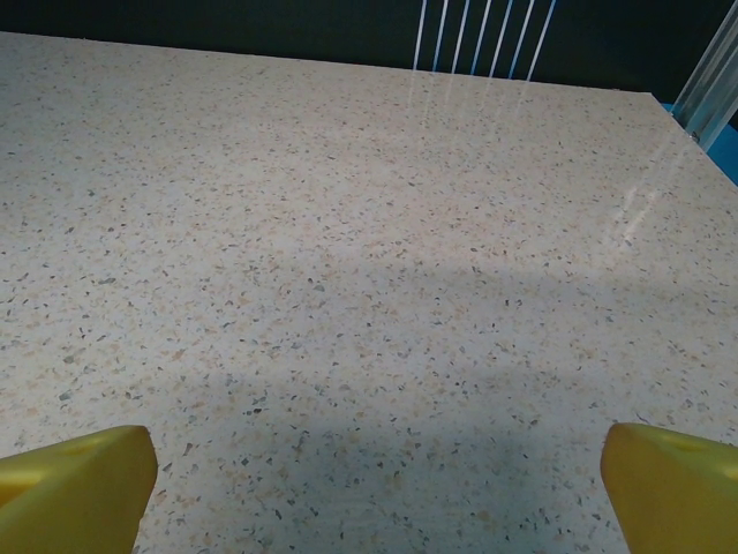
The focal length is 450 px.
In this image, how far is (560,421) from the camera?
0.185 meters

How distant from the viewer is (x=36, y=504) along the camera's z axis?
0.204ft

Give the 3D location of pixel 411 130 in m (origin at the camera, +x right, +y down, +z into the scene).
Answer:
(0.030, -0.113, 0.338)

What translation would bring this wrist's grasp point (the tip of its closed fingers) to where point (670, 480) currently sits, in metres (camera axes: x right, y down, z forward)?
(0.048, -0.002, -0.019)

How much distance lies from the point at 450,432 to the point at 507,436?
0.076 ft

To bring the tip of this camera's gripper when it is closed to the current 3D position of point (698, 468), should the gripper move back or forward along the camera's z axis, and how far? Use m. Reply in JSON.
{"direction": "back", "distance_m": 0.023}

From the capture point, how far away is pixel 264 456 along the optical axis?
16.5 centimetres

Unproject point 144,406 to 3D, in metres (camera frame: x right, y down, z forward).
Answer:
(-0.088, 0.049, 0.174)

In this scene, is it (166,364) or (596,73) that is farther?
(596,73)

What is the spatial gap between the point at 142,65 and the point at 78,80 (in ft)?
0.168

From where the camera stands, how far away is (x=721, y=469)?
70mm

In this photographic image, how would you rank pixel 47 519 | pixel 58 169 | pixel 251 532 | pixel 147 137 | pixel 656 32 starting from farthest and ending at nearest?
pixel 656 32, pixel 147 137, pixel 58 169, pixel 251 532, pixel 47 519

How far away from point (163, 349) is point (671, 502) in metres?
0.183

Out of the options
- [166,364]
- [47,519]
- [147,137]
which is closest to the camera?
[47,519]

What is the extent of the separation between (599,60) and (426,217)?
28.9cm

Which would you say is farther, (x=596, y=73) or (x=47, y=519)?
(x=596, y=73)

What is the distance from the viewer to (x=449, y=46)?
410 mm

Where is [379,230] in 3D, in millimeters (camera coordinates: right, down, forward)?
(5, -29, 258)

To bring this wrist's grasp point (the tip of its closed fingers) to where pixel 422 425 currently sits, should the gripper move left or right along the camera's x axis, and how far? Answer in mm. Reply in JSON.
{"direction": "right", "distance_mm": 19}

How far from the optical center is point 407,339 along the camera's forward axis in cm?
20.7

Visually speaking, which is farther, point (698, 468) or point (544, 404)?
point (544, 404)

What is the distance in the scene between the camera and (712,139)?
16.42 inches

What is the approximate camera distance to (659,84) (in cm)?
43.2

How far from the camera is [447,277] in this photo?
0.777ft

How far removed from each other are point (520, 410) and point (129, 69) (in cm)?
39.1

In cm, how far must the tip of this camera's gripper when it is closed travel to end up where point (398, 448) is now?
8.5

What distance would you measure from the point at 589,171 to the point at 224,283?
0.861 feet
